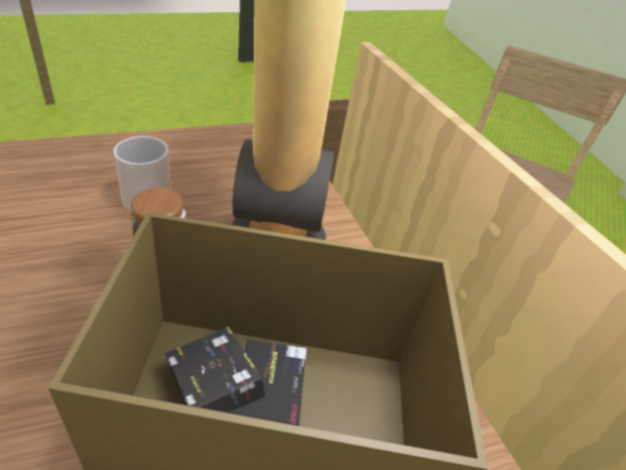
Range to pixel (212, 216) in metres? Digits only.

0.735

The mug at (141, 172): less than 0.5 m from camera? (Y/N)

N

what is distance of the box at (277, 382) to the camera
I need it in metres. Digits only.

0.498

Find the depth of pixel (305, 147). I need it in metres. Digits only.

0.524

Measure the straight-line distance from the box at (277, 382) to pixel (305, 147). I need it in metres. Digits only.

0.255

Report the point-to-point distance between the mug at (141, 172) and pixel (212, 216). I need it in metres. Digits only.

0.127

